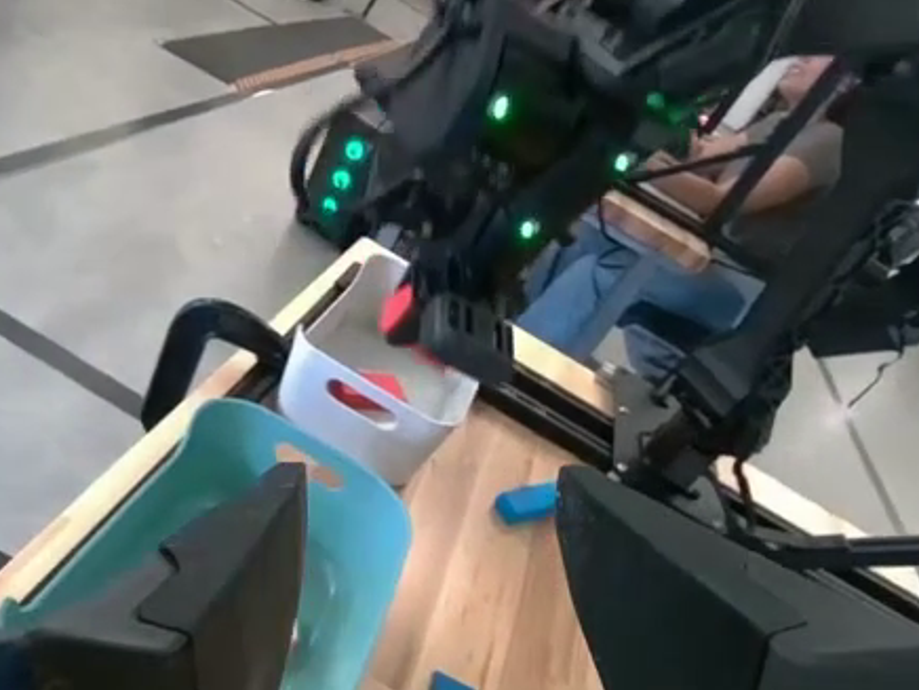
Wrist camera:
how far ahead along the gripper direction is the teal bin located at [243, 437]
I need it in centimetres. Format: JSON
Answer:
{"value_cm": 28.6}
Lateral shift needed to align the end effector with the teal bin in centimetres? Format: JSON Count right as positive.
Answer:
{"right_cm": -9.6}
